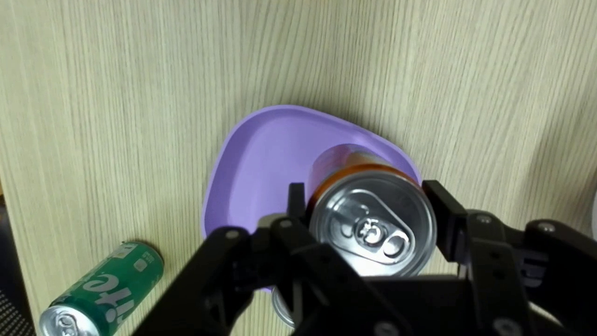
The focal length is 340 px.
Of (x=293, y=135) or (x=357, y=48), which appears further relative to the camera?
(x=293, y=135)

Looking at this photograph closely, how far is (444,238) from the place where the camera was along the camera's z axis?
14.0 cm

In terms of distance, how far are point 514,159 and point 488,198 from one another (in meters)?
0.04

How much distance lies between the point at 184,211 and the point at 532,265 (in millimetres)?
311

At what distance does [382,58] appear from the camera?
284 millimetres

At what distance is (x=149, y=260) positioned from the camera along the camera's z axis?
1.152ft

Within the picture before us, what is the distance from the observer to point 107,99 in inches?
12.74

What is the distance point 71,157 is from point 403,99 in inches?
13.06

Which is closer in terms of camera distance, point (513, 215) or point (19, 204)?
point (513, 215)

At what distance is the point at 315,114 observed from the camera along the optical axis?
27.5 cm

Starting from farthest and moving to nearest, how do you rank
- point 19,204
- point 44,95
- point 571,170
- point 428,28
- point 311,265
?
point 19,204, point 44,95, point 571,170, point 428,28, point 311,265

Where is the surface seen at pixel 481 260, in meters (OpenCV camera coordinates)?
(0.047, 0.025, 0.089)

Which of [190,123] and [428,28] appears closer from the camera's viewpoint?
[428,28]

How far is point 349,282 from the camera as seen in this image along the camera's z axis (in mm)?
82

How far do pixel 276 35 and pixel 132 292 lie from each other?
268 millimetres

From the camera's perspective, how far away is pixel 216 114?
0.32 metres

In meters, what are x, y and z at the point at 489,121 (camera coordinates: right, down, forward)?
(0.160, -0.036, 0.290)

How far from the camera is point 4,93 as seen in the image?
33.4cm

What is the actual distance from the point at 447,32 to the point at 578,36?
0.321ft

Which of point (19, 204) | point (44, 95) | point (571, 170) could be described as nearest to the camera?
point (571, 170)

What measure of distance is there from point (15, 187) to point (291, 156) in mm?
305

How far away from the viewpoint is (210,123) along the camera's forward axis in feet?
1.05

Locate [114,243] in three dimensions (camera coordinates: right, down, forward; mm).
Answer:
(-207, 88, 376)
